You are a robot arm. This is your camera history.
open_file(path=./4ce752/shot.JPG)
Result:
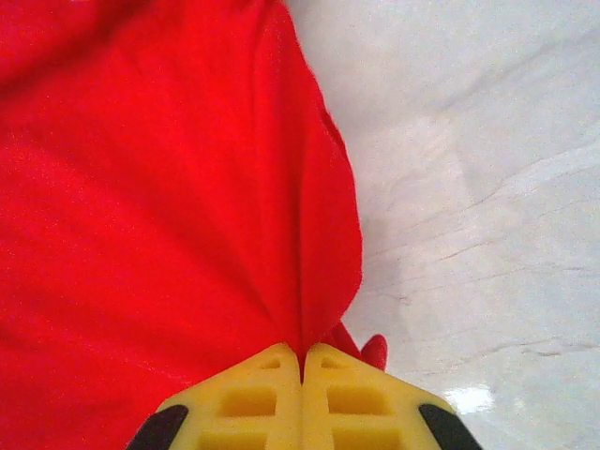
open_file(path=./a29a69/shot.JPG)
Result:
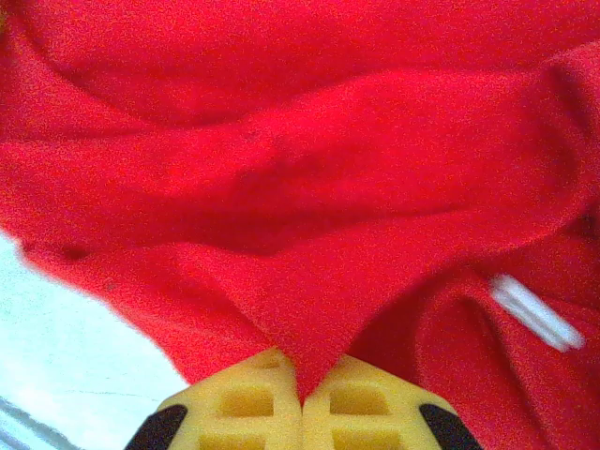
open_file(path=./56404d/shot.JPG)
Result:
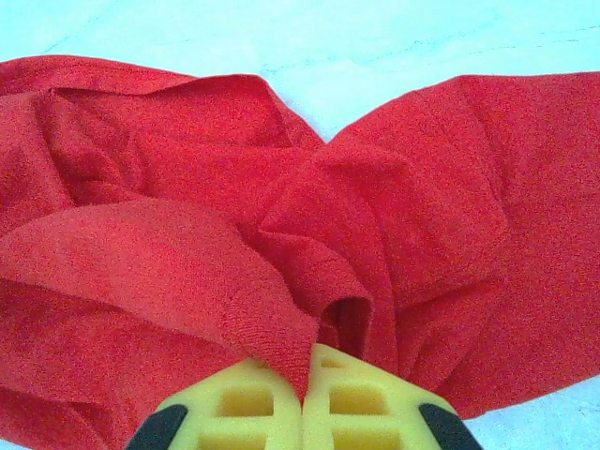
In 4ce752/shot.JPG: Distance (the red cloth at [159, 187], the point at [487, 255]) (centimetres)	21.8
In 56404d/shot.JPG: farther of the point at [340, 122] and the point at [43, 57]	point at [43, 57]
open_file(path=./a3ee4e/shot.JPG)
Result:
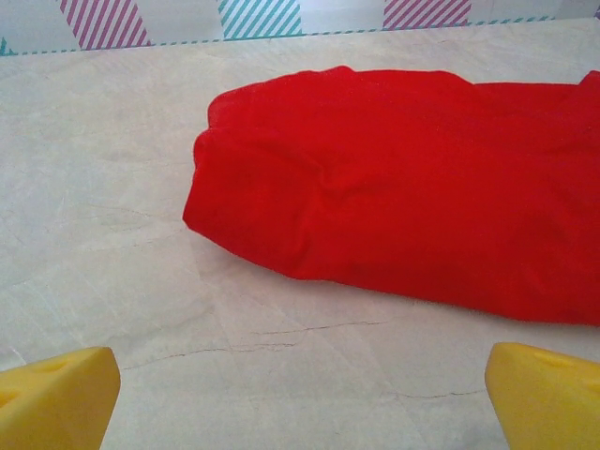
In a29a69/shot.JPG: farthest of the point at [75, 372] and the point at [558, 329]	point at [75, 372]
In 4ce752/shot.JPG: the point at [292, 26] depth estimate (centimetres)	25.1
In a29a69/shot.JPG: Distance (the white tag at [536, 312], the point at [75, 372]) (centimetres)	23.6
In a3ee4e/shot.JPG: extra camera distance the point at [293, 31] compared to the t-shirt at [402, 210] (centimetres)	23.9
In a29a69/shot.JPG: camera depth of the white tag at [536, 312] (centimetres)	14.9
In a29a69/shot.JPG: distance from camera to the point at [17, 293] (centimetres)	21.3
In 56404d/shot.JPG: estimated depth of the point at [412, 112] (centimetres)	20.2
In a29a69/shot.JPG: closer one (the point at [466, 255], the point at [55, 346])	point at [466, 255]
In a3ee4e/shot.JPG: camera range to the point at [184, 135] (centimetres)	28.5
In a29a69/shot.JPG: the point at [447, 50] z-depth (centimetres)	14.7
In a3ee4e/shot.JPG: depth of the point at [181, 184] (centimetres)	24.9
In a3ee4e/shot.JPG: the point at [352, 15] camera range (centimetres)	38.7
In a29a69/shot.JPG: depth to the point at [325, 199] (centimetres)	16.9
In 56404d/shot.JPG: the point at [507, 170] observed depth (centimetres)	19.8
